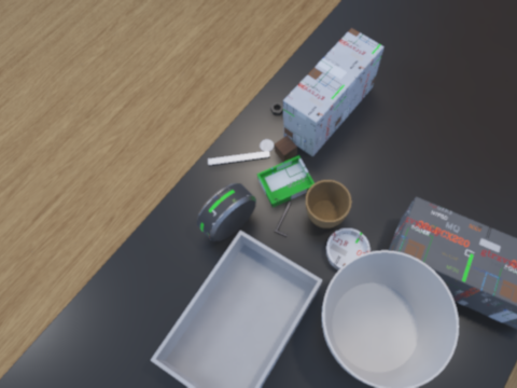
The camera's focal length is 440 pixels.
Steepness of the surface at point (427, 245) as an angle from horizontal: 0°
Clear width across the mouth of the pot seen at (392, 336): 15.1 centimeters
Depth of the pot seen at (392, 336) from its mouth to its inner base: 9.5 centimeters
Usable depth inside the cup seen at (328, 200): 5.0 centimeters
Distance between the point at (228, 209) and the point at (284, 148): 15.5 centimeters
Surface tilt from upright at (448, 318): 4°
